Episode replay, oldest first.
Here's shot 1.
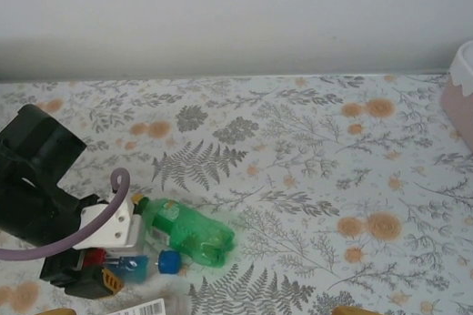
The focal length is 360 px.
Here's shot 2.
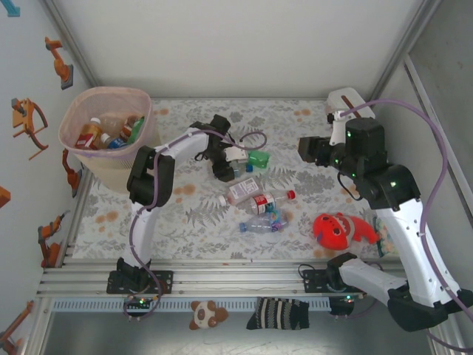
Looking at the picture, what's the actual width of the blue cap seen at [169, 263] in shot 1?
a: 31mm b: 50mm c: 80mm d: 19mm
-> a
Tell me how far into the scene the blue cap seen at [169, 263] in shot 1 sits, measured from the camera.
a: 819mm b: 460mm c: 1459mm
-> b
